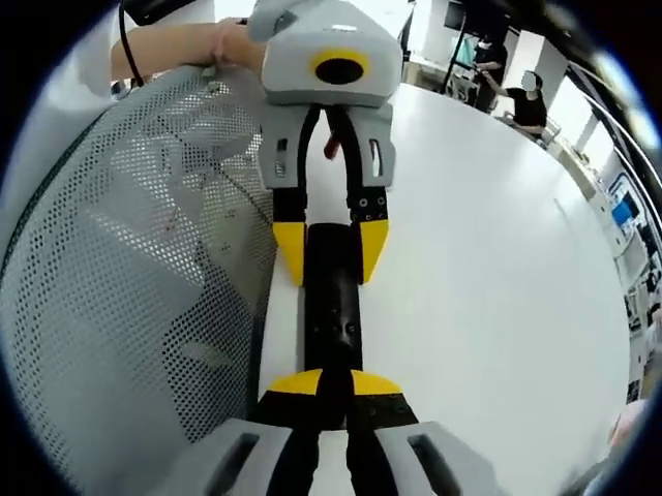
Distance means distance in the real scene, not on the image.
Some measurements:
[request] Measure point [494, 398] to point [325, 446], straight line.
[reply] 148 millimeters
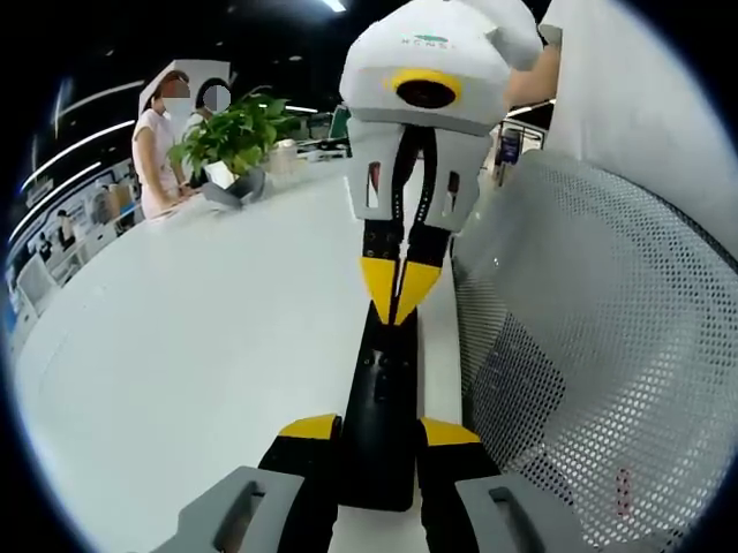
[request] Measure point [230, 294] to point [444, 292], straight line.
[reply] 217 millimeters
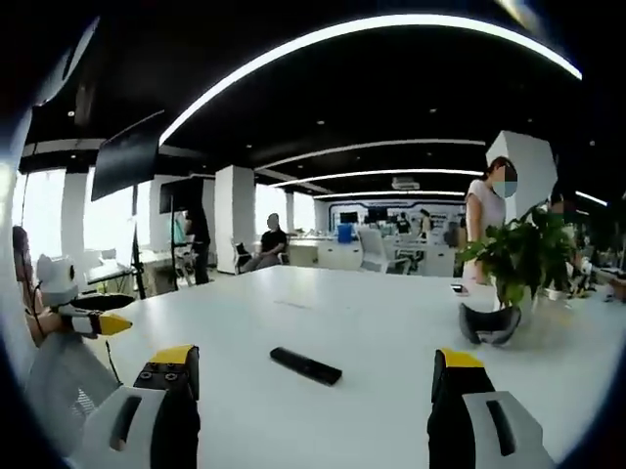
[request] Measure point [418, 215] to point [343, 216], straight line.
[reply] 2027 millimeters
